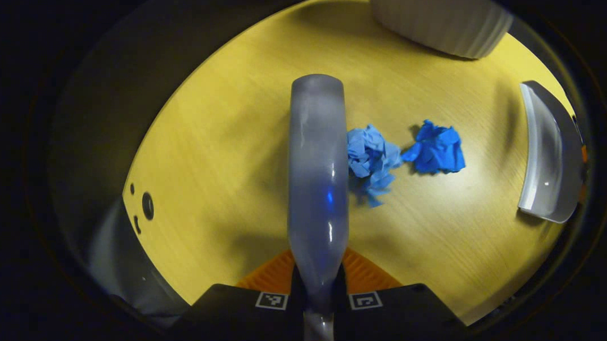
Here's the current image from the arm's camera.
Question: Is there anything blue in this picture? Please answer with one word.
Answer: Yes

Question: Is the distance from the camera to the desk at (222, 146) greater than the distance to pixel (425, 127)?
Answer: Yes.

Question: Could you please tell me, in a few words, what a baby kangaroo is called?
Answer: A joey

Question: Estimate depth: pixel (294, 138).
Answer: 115 mm.

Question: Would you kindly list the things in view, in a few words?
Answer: Two crumpled blue wads, a whitish container, a clear-and-white curved object, a yellowish tabletop, a gripper

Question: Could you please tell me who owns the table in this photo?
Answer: I'm sorry, but the photo can't show who owns the table.

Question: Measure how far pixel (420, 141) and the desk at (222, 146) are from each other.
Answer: 193 mm.

